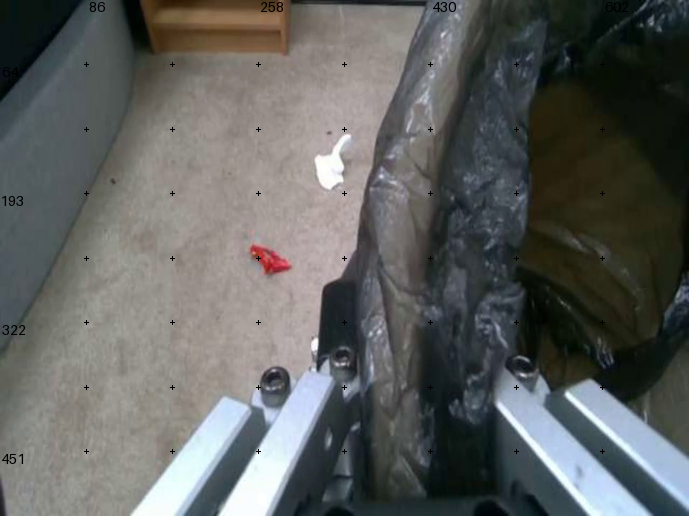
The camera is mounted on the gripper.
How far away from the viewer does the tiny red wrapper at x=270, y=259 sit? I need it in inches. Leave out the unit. 27.1
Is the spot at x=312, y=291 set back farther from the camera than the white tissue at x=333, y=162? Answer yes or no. no
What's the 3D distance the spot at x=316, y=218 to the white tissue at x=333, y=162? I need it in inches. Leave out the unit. 4.7
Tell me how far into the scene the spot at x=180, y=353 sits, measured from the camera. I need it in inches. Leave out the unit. 23.3
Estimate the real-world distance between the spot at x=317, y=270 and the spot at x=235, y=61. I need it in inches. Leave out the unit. 26.2
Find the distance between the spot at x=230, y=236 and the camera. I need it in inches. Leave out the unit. 28.6
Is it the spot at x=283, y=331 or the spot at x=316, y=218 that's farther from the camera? spot at x=316, y=218
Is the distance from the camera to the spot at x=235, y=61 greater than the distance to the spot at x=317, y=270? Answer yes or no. yes
